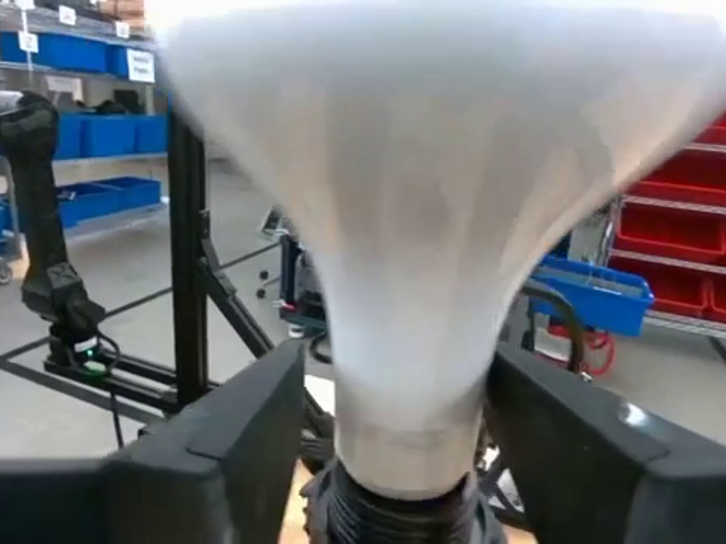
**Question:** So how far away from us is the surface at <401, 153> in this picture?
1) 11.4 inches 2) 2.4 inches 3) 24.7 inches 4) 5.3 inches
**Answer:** 2

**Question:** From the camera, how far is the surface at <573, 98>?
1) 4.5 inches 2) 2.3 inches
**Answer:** 2

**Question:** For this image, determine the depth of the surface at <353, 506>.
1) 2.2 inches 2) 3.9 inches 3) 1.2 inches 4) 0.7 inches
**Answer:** 2

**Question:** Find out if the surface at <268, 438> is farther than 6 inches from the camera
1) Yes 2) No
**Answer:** 2

